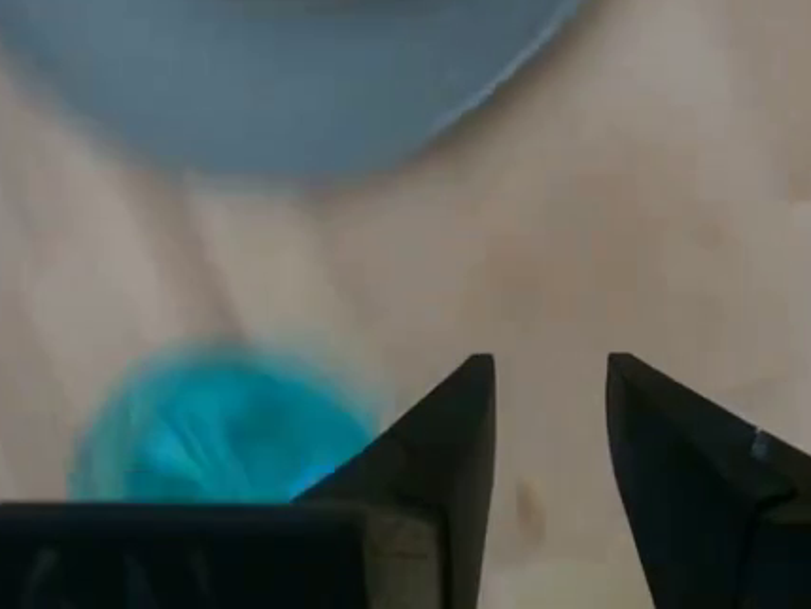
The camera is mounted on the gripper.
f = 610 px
Operator: In the picture from the camera on the wrist, what's the up/down difference between the grey plate at x=290, y=59 and the gripper's direction line, in centimeters? Just the number. Positive means down.
Robot: -5.0
Operator: How far forward along the gripper's pointing direction does the grey plate at x=290, y=59 sit relative to the gripper's fingertips, in centimeters? Just the number.
Robot: 11.5
Operator: Would the gripper have to move left or right to meet the grey plate at x=290, y=59?
Robot: left
